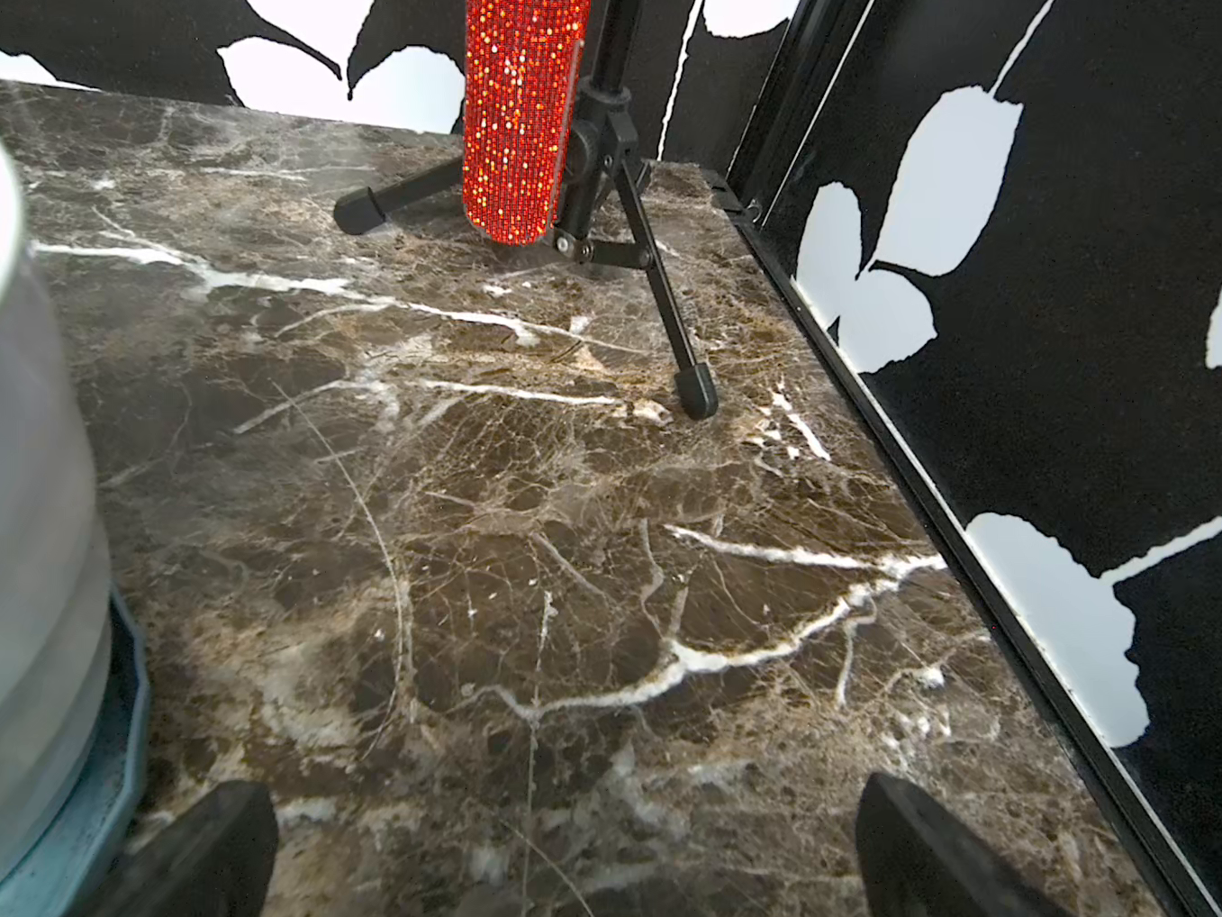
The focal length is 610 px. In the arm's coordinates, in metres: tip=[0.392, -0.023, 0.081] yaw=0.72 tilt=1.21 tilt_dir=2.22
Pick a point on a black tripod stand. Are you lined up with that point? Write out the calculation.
Black tripod stand: pixel (604, 165)
Going straight down, the gripper lands at: (507, 889)
Error right in the picture ≈ 0.019 m
Error up in the picture ≈ 0.234 m
Picture right, in the arm's axes = (cos(yaw), sin(yaw)) = (cos(0.72), sin(0.72)) = (0.752, 0.659)
Picture up, in the arm's axes = (-sin(yaw), cos(yaw)) = (-0.659, 0.752)
Move = error right × picture right + error up × picture up = 0.019 × (0.752, 0.659) + 0.234 × (-0.659, 0.752) = (-0.140, 0.188) m
Goal = tip + move = (0.392, -0.023) + (-0.140, 0.188) = (0.252, 0.165) m
Distance to move = √((-0.140)² + 0.188²) = 0.234 m
Lined up (within 0.02 m)? 0.234 ≥ 0.02, so no
